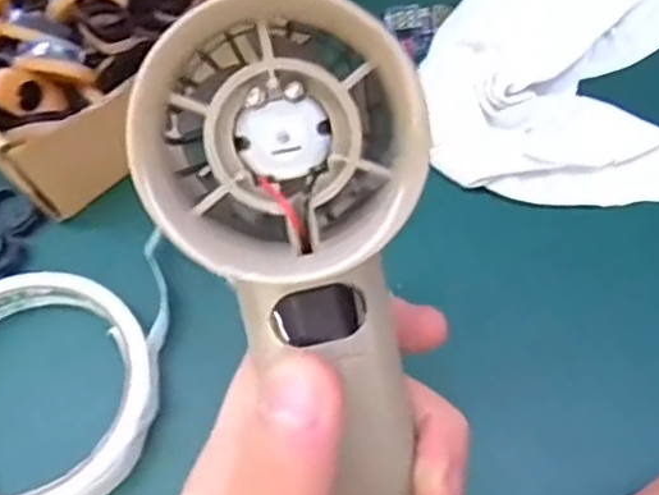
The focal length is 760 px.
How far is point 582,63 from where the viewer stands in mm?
344

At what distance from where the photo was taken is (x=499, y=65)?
0.326 m

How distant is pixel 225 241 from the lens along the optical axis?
0.162m

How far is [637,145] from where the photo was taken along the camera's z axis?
12.62 inches

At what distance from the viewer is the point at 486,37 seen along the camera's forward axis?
330 mm

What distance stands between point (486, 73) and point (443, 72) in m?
0.019

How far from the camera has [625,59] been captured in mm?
343

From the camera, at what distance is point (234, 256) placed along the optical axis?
0.160 metres

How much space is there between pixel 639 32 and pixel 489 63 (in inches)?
3.30

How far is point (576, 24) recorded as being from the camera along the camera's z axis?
35.1cm

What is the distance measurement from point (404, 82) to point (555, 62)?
0.212 metres

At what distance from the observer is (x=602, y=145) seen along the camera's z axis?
0.322 meters

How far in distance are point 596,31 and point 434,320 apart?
0.227 m

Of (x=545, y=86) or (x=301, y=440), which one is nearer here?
(x=301, y=440)

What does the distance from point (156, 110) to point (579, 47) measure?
0.256 m

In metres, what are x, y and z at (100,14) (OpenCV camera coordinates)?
(-0.101, -0.105, 0.353)

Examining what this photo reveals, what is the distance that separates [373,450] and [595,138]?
0.204m

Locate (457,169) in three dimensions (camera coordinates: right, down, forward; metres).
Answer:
(0.056, -0.034, 0.327)

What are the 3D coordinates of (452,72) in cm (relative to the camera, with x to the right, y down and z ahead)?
(5.4, -7.7, 32.9)
